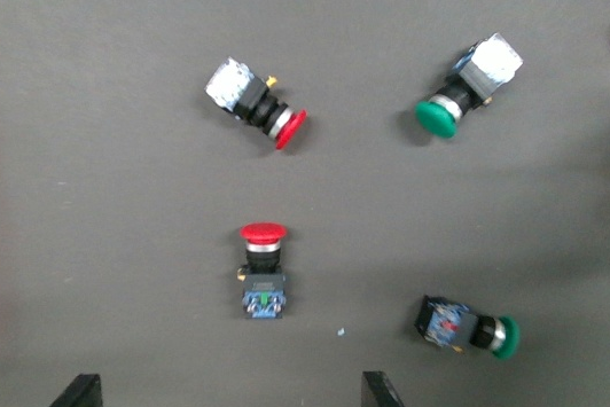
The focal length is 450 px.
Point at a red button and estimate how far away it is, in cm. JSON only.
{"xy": [264, 232], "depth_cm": 37.2}
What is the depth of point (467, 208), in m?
0.393
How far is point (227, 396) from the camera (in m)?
0.428
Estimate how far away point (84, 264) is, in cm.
40.1
